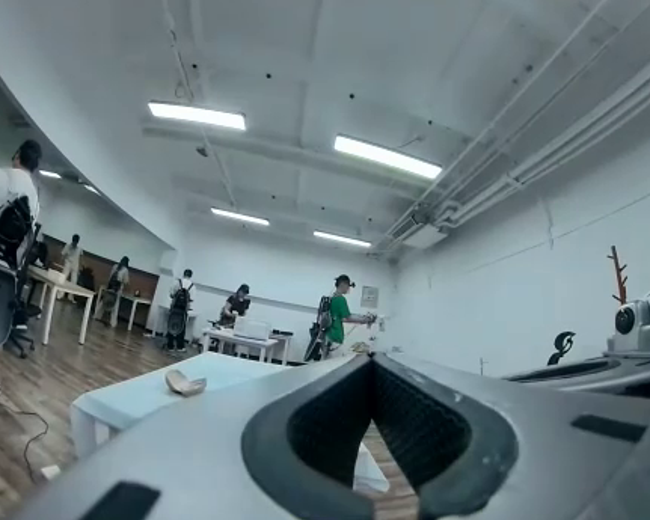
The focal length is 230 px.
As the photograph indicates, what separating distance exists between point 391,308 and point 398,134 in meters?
4.36

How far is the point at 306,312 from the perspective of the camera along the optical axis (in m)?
5.51

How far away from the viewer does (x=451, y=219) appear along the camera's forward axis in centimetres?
299.7

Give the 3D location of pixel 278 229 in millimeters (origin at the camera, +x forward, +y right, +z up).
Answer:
(5694, -1175, 744)

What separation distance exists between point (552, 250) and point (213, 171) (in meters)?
5.50

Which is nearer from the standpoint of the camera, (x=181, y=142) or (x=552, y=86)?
(x=552, y=86)

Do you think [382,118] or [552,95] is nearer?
[552,95]

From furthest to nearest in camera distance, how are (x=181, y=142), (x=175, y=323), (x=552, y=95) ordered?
(x=175, y=323), (x=181, y=142), (x=552, y=95)

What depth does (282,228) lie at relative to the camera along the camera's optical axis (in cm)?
566.3

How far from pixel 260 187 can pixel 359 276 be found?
3247 millimetres

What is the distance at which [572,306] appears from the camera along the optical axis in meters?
1.41

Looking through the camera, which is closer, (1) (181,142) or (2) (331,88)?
(2) (331,88)

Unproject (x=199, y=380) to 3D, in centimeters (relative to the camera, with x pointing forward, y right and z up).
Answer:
(84.2, -51.7, -48.6)

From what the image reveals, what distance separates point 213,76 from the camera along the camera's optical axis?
7.689 feet

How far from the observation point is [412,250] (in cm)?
527.8

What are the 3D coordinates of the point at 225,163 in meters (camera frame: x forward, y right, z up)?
(3.912, -1.868, 1.729)

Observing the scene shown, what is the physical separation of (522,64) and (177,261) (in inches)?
283.63

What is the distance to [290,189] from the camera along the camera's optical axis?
437.6 cm

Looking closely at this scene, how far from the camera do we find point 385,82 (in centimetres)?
209.3

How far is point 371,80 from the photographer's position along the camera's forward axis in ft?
6.95

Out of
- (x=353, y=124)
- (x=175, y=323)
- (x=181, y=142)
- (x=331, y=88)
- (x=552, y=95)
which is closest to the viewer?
(x=552, y=95)

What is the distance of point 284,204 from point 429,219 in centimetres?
296.0

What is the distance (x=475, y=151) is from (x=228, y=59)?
3.48 m
